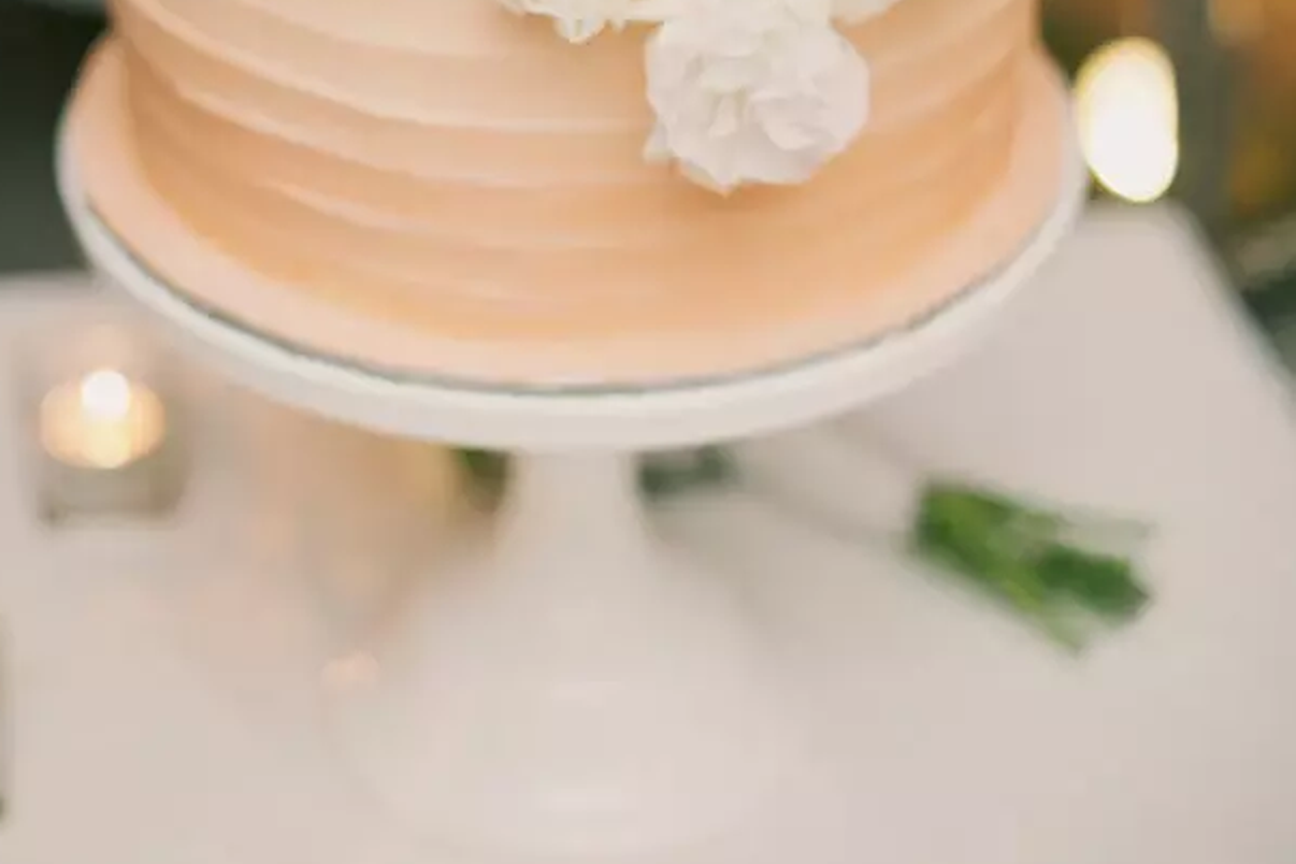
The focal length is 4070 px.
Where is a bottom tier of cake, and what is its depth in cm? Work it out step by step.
Position in the image: (495, 125)
Opposite edges: (117, 39), (1015, 250)
Span in pixels = √((1015 − 117)² + (250 − 39)²) = 922 px
Real span ≈ 24.4 cm
Depth = focal length × real span / span in pixels = 4070 × 24.4 / 922 = 107.7 cm
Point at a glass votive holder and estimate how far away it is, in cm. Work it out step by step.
Position in the image: (104, 424)
Opposite edges: (84, 327), (123, 516)
Span in pixels = √((123 − 84)² + (516 − 327)²) = 193 px
Real span ≈ 6.1 cm
Depth = focal length × real span / span in pixels = 4070 × 6.1 / 193 = 128.6 cm
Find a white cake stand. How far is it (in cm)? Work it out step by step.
Position in the image: (570, 581)
Opposite edges: (332, 669), (1019, 291)
Span in pixels = √((1019 − 332)² + (669 − 291)²) = 784 px
Real span ≈ 22.7 cm
Depth = focal length × real span / span in pixels = 4070 × 22.7 / 784 = 117.8 cm
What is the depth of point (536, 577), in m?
1.19
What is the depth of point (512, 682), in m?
1.18
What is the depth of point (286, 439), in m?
1.33
